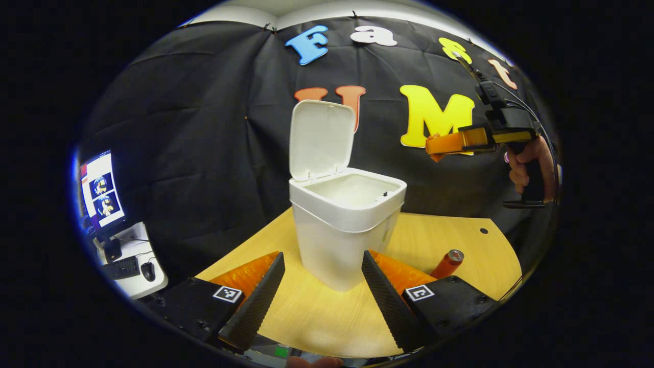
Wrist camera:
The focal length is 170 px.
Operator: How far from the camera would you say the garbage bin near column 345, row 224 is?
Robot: 23.7 cm
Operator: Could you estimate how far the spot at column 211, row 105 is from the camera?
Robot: 53.1 cm
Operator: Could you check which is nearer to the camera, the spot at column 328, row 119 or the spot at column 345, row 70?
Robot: the spot at column 328, row 119
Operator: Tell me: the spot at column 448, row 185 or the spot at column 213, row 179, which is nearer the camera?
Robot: the spot at column 448, row 185
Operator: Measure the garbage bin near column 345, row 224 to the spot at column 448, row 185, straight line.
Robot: 61.1 cm
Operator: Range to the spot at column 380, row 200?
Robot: 25.0 cm
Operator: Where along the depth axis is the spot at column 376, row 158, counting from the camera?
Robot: 63.9 cm
